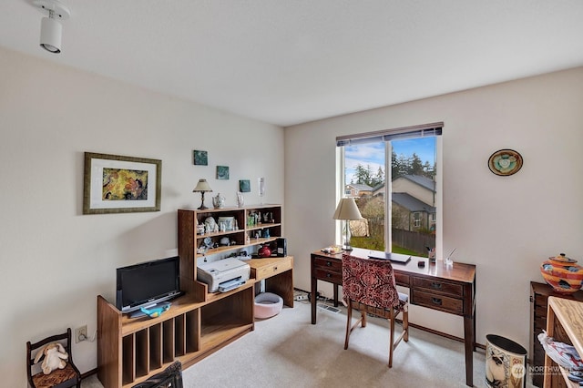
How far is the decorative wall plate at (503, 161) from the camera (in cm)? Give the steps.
Edge pixels: (487, 162), (523, 162)
Real size ≈ 32.5 cm
Size in the image = 523 - 487 = 36 px
Focal length ≈ 260 px
Depth = focal length · real size / size in the image = 260 · 32.5 / 36 = 234.7 cm
